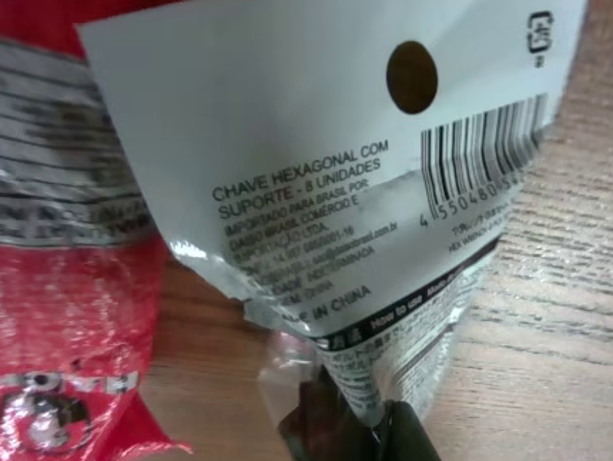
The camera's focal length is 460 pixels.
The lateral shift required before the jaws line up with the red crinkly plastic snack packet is five centimetres to the left.
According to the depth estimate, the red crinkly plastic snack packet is seven centimetres from the camera.
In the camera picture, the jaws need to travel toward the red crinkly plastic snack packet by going up.
